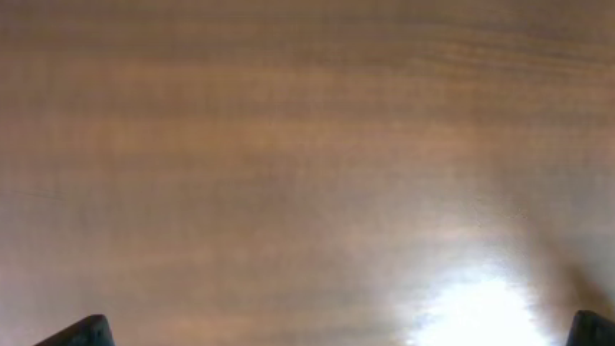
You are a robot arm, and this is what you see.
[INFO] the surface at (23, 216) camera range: 37.9 cm
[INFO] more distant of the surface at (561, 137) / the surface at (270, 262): the surface at (561, 137)
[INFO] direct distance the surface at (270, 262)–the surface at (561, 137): 33.8 cm
